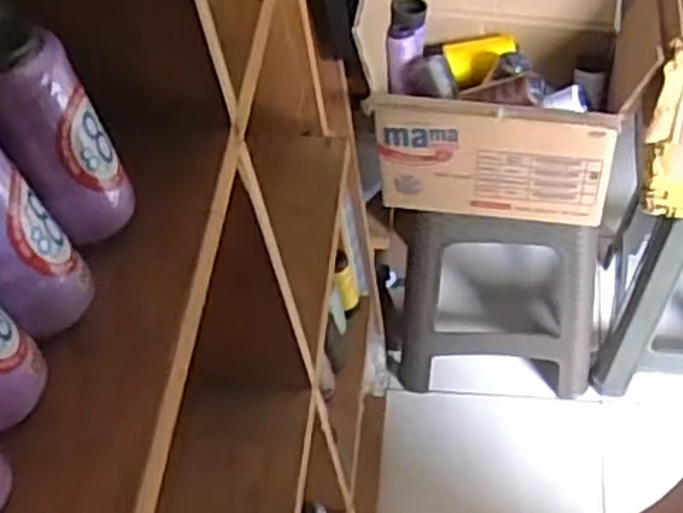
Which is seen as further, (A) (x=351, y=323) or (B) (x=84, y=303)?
(A) (x=351, y=323)

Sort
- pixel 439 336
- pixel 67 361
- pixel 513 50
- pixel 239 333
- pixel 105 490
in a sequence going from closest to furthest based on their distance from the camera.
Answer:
pixel 105 490, pixel 67 361, pixel 239 333, pixel 513 50, pixel 439 336

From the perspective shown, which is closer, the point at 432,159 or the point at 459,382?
the point at 432,159

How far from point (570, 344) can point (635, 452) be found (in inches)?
11.10

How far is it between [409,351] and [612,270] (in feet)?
1.50

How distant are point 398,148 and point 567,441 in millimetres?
713

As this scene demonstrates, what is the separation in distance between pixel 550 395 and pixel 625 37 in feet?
2.21

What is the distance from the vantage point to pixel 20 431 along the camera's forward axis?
0.40 m

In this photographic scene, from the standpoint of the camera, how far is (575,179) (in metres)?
1.05

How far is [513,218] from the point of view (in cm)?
115.1

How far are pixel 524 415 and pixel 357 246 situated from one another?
1.676 feet

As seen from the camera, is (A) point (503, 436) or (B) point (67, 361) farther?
(A) point (503, 436)

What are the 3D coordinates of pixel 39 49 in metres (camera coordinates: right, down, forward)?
(-0.130, -0.089, 0.406)

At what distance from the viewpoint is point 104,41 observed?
49.7 centimetres

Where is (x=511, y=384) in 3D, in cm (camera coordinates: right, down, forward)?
(31.3, 23.4, 146.7)

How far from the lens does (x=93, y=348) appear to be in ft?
1.43

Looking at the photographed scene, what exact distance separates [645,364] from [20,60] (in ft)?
3.96

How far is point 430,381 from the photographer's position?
149.7 centimetres

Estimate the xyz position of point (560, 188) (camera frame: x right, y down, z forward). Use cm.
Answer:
(28.9, -8.9, 107.3)

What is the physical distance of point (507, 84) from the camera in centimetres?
100.5

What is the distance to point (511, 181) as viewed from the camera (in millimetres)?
1081

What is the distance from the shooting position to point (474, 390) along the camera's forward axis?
1482 millimetres

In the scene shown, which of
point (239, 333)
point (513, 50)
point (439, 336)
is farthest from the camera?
point (439, 336)
